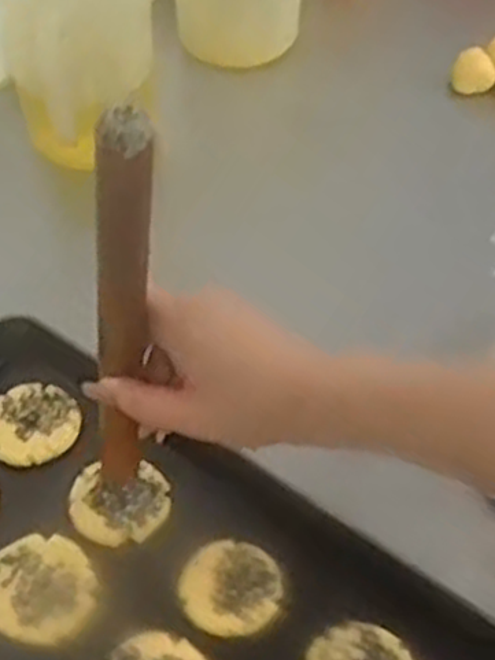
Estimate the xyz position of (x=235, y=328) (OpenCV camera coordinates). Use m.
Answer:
(-0.006, -0.001, 0.486)

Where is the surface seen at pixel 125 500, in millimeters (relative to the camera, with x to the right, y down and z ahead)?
(-81, 113, 659)

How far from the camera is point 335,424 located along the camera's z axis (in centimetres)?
48.0

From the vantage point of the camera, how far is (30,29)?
0.728m

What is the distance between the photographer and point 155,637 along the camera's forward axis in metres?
0.583

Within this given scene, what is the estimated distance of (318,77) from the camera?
943 millimetres

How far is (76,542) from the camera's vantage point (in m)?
0.621

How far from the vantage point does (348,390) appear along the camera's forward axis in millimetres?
469

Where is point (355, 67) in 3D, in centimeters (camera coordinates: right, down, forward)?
(10.7, -26.0, 99.1)

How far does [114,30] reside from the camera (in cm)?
83.0

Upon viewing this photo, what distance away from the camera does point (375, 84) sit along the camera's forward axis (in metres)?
0.983

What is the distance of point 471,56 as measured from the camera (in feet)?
3.066

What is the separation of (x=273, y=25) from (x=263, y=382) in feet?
1.715
